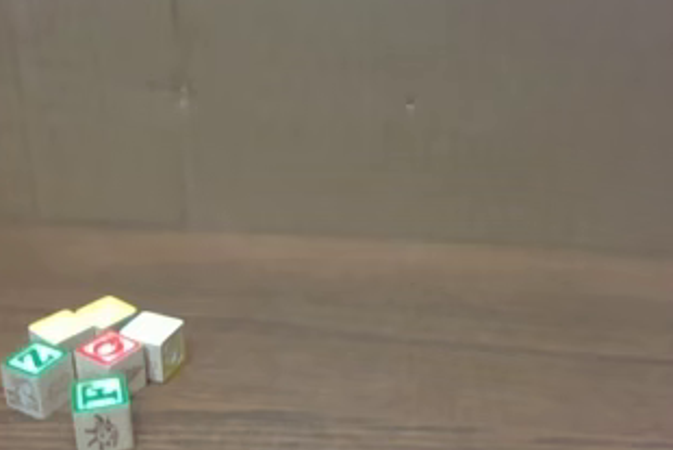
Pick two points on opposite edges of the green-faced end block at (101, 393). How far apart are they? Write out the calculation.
Real span ≈ 2.8 cm
Edge pixels: (72, 399), (126, 389)
Span in pixels = sqrt((126 - 72)^2 + (399 - 389)^2) = 55 px
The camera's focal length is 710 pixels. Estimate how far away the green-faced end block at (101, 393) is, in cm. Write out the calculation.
Distance = focal length * real span / span in pixels = 710 * 2.8 / 55 = 36.1 cm
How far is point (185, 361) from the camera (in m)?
0.459
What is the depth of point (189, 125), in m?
0.608
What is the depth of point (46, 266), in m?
0.592
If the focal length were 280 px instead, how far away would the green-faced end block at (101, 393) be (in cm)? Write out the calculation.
Distance = focal length * real span / span in pixels = 280 * 2.8 / 55 = 14.3 cm
